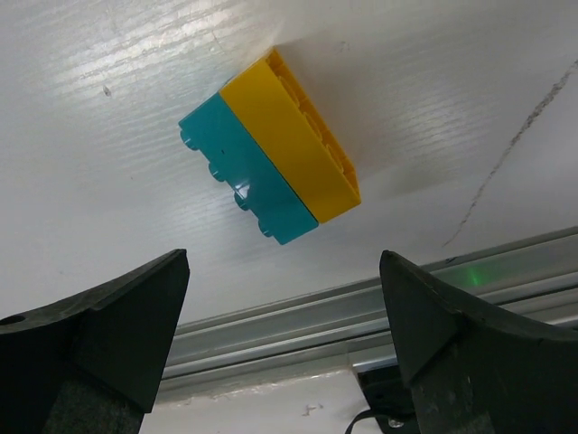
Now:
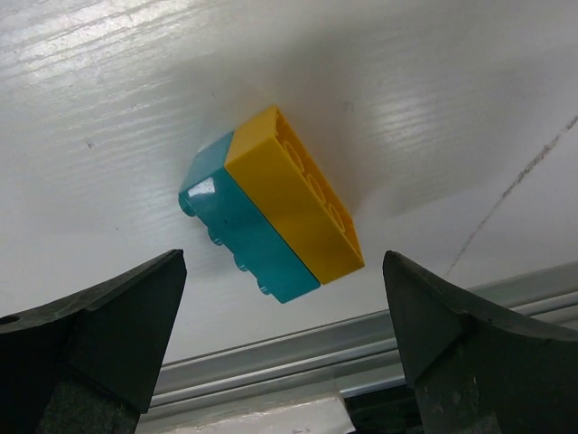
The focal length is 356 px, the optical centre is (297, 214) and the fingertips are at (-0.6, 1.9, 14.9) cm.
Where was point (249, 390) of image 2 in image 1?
[263, 363]
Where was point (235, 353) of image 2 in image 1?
[247, 322]
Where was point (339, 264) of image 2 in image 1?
[336, 202]
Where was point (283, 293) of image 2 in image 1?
[283, 234]
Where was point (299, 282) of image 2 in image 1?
[298, 221]
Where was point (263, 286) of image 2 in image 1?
[265, 229]
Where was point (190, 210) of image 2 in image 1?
[191, 143]
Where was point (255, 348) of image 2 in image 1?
[267, 317]
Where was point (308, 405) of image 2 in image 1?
[321, 377]
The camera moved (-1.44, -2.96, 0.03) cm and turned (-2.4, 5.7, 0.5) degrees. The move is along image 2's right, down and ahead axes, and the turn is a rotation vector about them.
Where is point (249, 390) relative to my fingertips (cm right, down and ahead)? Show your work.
Same point in image 1: (263, 363)
Lens distortion: small
With the camera's turn undone = (263, 363) rotated by (2.4, -5.7, -0.5) degrees = (229, 348)
Shift in y = 348 - 390 = -42 px
Pixels from centre = 348 - 214 = 134 px
Depth = (focal length * move down - pixels from centre * move ahead) / shift = (356 * (-2.96) - 134 * 0.03) / (-42) = (-1053.76 - 4.02) / (-42) = -1057.78 / (-42) = 25.2 cm
Right of the camera = (x - centre x) * depth / focal length = (249 - 297) * 25.2 / 356 = -3.4 cm
Down from the camera = (y - centre y) * depth / focal length = (390 - 214) * 25.2 / 356 = 12.5 cm
Offset = (right, down, depth) - fingertips = (-3.4, 12.5, 25.2) - (-0.6, 1.9, 14.9) = (-2.8, 10.6, 10.3) cm
If I closed now, would that point be between the fingertips? no
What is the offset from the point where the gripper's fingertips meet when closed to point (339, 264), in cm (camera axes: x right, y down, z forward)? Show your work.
Same point in image 1: (336, 202)
Lens distortion: small
With the camera's turn undone = (336, 202) rotated by (2.4, -5.7, -0.5) degrees = (300, 187)
Shift in y = 187 - 264 = -77 px
Pixels from centre = 187 - 214 = -27 px
Depth = (focal length * move down - pixels from centre * move ahead) / shift = (356 * (-2.96) - (-27) * 0.03) / (-77) = (-1053.76 - (-0.81)) / (-77) = -1052.95 / (-77) = 13.7 cm
Right of the camera = (x - centre x) * depth / focal length = (339 - 297) * 13.7 / 356 = 1.6 cm
Down from the camera = (y - centre y) * depth / focal length = (264 - 214) * 13.7 / 356 = 1.9 cm
Offset = (right, down, depth) - fingertips = (1.6, 1.9, 13.7) - (-0.6, 1.9, 14.9) = (2.2, 0.0, -1.2) cm
If I closed now, would that point be between the fingertips? maybe
